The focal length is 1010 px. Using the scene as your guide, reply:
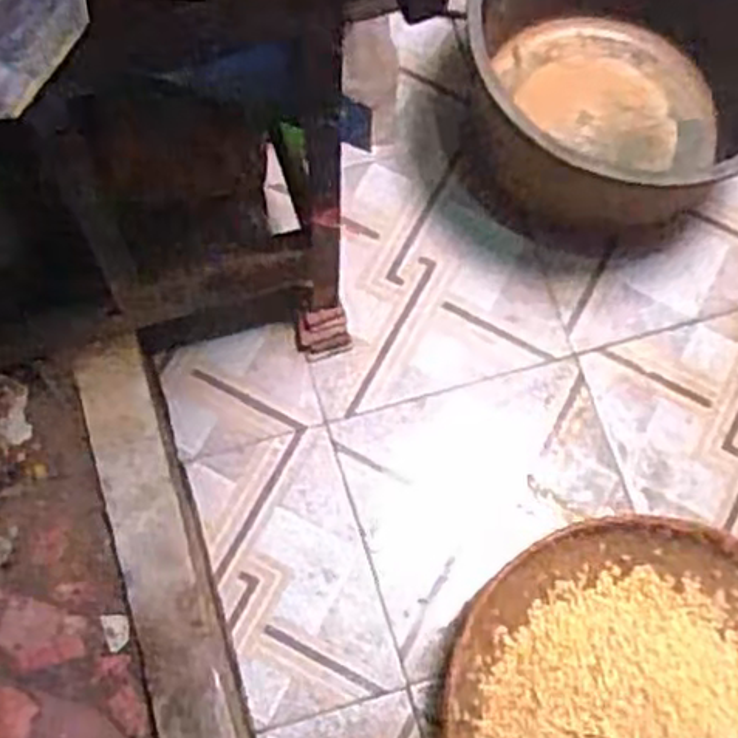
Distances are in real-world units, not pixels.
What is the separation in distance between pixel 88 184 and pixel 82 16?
44.5 cm

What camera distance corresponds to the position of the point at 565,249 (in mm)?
1658

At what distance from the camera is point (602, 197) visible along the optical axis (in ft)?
5.343

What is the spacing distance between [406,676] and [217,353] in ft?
1.816

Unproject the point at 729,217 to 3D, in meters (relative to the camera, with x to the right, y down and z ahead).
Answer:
(0.573, -0.238, 1.673)

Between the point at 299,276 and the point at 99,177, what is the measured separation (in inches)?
13.27

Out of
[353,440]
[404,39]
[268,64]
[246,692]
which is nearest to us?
[268,64]

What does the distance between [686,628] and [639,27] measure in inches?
38.86

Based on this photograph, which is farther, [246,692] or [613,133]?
[613,133]

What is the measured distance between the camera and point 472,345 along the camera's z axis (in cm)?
159.3

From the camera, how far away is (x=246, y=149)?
48.40 inches

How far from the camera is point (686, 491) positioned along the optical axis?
1510 mm

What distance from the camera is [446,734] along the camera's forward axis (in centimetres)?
134.5

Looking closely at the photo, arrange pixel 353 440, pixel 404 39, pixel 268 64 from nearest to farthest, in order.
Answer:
pixel 268 64
pixel 353 440
pixel 404 39

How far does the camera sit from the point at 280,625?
139.5 cm

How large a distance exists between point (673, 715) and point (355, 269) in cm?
78.5

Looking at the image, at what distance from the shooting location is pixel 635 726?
130.0cm

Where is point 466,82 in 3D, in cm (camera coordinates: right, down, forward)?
(16.0, -47.6, 174.8)

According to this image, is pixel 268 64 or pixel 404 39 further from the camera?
pixel 404 39

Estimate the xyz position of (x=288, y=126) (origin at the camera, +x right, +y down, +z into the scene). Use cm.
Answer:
(-9.3, -27.2, 116.0)

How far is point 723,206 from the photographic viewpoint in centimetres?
167.6

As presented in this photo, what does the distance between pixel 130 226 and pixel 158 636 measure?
505 millimetres
